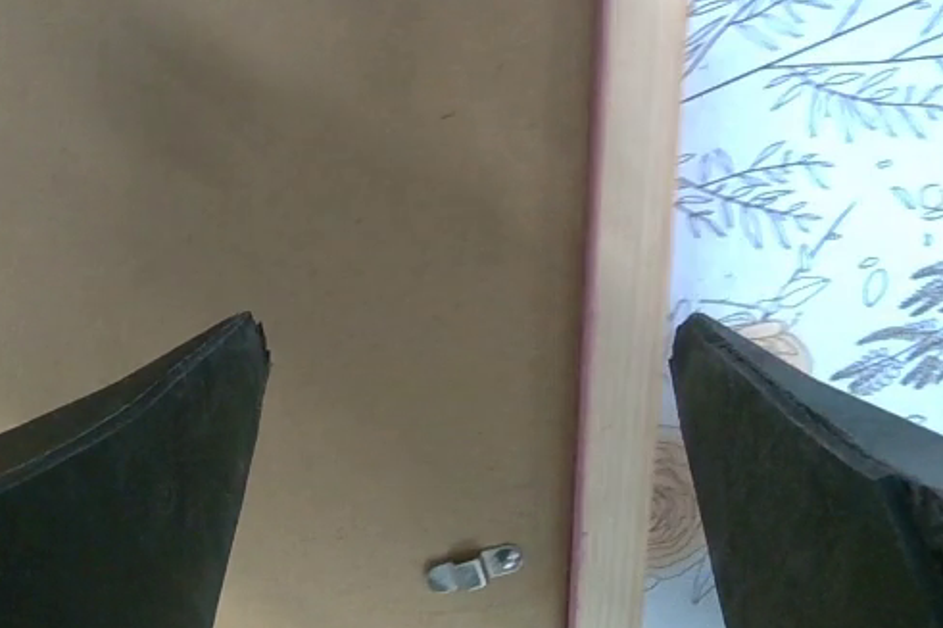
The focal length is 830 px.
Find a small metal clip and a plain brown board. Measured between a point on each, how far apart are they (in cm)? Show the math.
Small metal clip: pixel (454, 575), depth ≈ 20.1 cm
Plain brown board: pixel (114, 75), depth ≈ 17.4 cm
Difference in the image plane ≈ 13.6 cm
Depth difference = 20.1 − 17.4 = 2.7 cm
Straight-line distance = √(difference in the image plane² + depth difference²) = √(13.6² + 2.7²) = 13.9 cm
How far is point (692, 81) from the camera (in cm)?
17.7
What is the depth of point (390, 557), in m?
0.200
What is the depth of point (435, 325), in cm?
19.0
